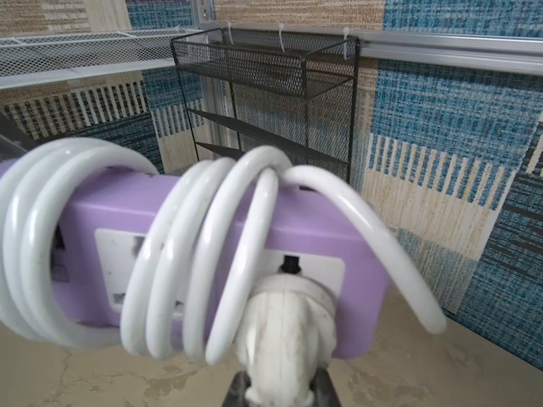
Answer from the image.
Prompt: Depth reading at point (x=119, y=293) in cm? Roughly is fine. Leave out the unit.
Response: 11

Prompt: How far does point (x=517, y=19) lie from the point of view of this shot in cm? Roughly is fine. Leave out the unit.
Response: 34

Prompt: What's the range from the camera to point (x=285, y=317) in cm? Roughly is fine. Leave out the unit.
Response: 9

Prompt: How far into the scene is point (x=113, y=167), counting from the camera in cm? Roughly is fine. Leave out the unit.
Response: 13

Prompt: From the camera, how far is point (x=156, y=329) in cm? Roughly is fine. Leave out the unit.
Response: 9

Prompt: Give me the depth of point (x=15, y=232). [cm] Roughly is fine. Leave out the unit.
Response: 10

